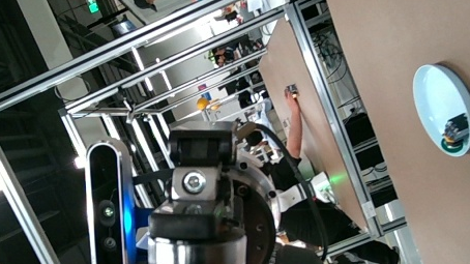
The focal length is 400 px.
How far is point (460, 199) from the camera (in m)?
0.87
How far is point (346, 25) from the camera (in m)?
1.14
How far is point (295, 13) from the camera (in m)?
1.84
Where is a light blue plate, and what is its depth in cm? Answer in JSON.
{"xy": [442, 96], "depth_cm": 74.4}
